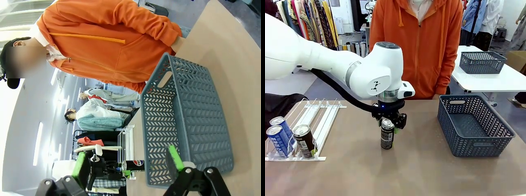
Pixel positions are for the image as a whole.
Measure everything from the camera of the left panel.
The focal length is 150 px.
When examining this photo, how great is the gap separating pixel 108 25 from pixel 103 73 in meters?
0.23

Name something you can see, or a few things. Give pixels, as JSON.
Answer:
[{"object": "basket", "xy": [183, 122]}]

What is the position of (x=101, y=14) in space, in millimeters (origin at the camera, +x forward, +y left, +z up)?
(475, 101, 325)

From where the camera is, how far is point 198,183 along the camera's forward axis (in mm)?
86

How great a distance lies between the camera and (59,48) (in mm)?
570

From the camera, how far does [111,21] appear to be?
1.659ft

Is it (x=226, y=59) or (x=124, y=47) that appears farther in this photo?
(x=124, y=47)

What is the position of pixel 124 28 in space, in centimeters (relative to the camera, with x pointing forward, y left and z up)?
(55.1, 1.7, 30.0)

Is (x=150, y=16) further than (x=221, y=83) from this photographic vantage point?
Yes

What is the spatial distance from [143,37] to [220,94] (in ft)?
1.25

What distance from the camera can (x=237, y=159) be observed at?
0.25m

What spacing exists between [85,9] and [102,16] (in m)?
0.07

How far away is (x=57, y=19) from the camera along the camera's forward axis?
484mm

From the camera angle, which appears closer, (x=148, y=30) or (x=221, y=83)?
(x=221, y=83)

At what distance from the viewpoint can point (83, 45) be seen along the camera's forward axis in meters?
0.57

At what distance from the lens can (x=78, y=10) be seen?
1.524 ft

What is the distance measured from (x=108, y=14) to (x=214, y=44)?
0.38 m

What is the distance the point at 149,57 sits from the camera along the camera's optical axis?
24.31 inches
